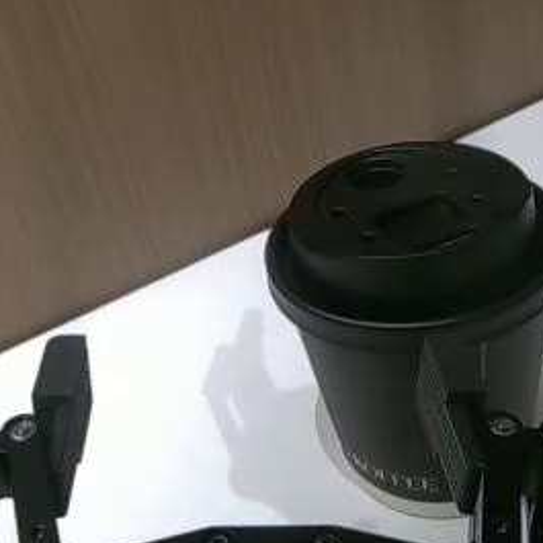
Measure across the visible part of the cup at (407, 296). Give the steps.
True span ≈ 11.9 cm
Edge pixels: (363, 486), (443, 143)
Span in pixels = √((443 - 363)² + (486 - 143)²) = 352 px
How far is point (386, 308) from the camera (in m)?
0.21
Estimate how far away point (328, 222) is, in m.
0.24
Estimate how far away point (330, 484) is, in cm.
28.8
